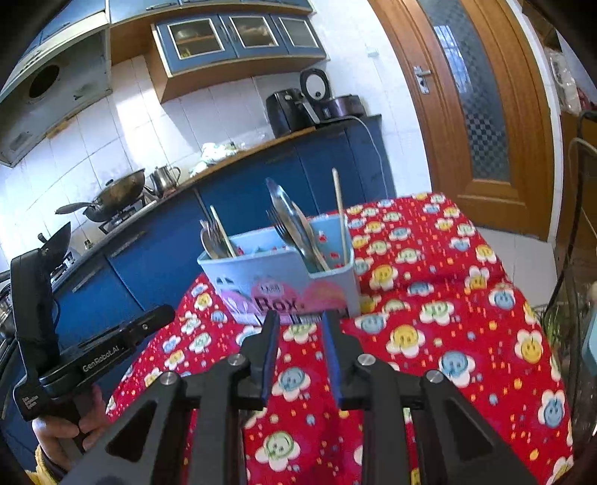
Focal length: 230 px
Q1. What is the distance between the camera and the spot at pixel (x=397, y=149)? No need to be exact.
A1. 130 centimeters

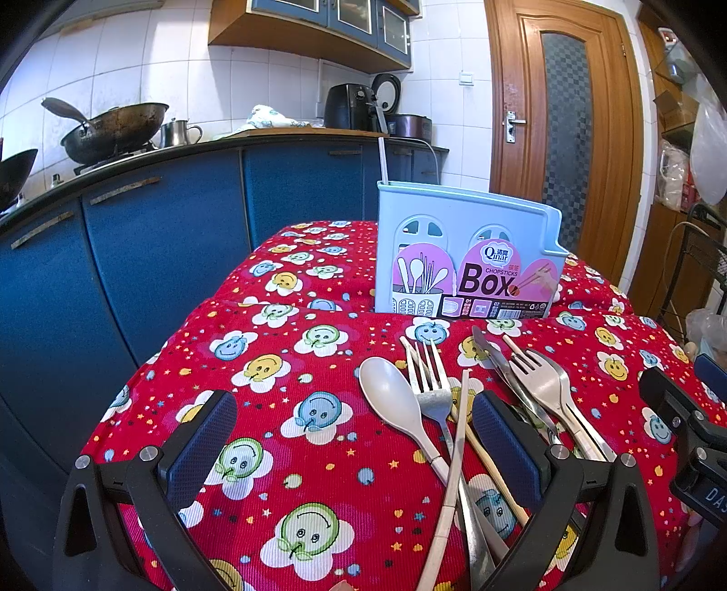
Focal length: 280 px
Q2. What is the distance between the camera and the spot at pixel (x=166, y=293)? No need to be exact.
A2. 51 centimeters

